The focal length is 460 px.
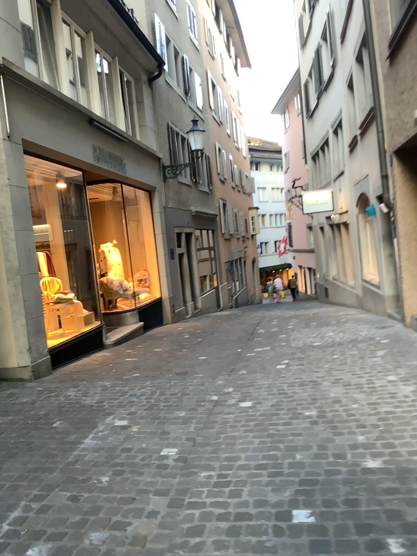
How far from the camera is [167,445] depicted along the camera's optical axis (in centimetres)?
324

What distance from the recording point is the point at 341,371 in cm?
462

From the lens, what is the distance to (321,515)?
2199mm

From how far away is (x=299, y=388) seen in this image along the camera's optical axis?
13.9ft

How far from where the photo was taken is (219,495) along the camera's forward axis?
2494 mm

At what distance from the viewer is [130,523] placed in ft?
7.59

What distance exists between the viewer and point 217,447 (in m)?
3.13

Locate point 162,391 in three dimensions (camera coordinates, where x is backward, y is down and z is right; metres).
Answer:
(-4.61, 1.19, -0.45)

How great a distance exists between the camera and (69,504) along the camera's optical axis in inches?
99.6

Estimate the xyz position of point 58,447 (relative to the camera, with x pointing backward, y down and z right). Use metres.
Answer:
(-3.31, 1.26, -1.07)

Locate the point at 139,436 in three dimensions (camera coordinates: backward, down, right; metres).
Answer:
(-3.42, 1.22, -0.51)

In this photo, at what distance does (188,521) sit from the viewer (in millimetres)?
2287

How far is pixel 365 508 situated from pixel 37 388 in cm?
369

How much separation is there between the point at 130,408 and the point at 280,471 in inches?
70.9
